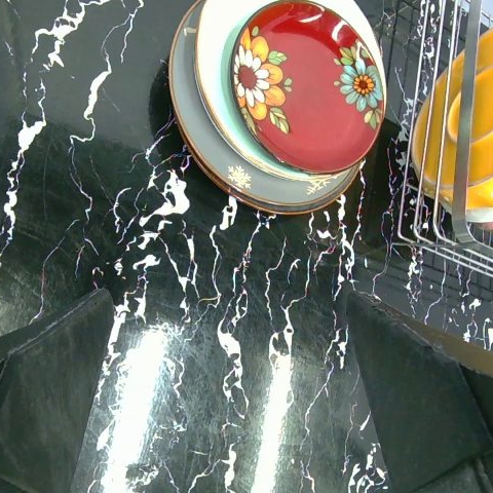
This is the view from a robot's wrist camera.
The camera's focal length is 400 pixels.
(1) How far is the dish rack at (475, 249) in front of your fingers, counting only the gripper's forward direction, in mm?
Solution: 156
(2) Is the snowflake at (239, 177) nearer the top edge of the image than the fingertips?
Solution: yes
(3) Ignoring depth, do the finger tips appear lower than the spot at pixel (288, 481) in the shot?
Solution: no
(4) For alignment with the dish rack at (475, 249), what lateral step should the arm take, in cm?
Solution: 21.8 right
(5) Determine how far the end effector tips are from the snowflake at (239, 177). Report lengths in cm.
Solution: 21.5
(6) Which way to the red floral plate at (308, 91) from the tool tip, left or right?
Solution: right
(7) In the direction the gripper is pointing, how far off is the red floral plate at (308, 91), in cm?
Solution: 26.8
